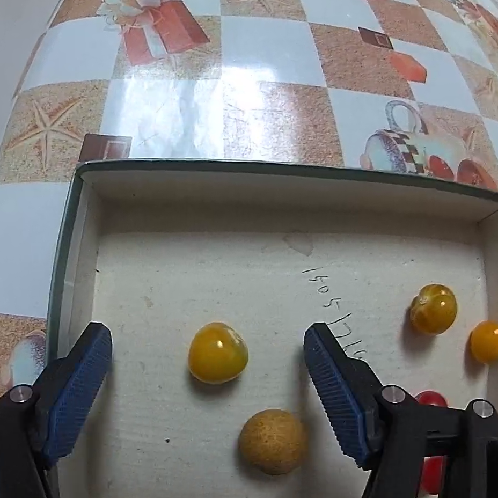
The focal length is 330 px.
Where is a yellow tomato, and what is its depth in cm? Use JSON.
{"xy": [218, 353], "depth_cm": 11.2}
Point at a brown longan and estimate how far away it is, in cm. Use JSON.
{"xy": [272, 440], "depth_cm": 9.5}
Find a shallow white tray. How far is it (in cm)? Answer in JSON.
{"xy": [288, 188], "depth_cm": 12.5}
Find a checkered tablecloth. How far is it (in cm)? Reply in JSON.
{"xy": [241, 51], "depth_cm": 17.7}
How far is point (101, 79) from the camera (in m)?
0.17
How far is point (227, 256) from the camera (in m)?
0.14
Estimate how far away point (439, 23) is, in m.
0.20
